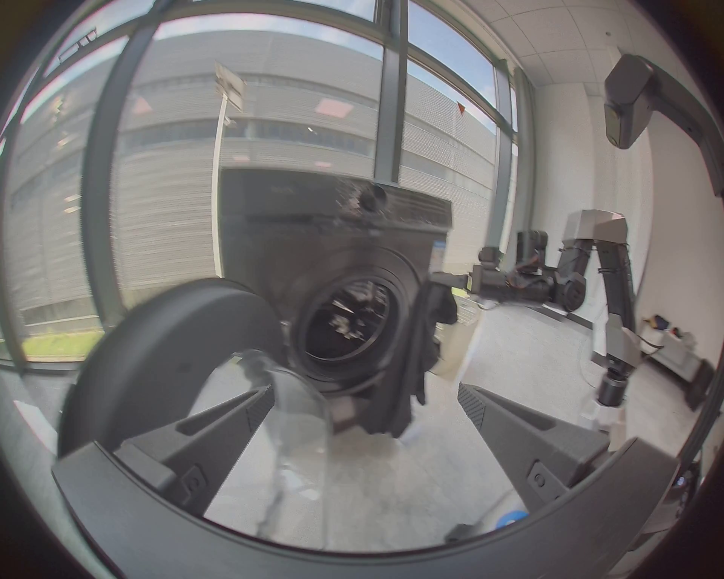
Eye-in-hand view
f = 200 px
(1) How far is the spot at pixel (361, 392) away from the spot at pixel (284, 196), in cm? Roughly is fine. Number only.
Solution: 60
(2) Depth estimate for the spot at pixel (473, 171), please. Give it in cm. Roughly is fine. Number only.
Solution: 142
(3) Find the depth of the spot at pixel (284, 196). Give it in cm. Roughly is fine. Number only.
Solution: 31
(4) Which sits in front relative to the camera, the spot at pixel (309, 135) or the spot at pixel (361, 392)?
Solution: spot at pixel (361, 392)
(5) How far is the spot at pixel (332, 363) beyond the spot at pixel (364, 258) as seen from the camera, in cm? Roughly is fine. Number only.
Solution: 15
(6) Could you estimate how far the spot at pixel (479, 143) is from the camera, in cm? Roughly is fine. Number only.
Solution: 136
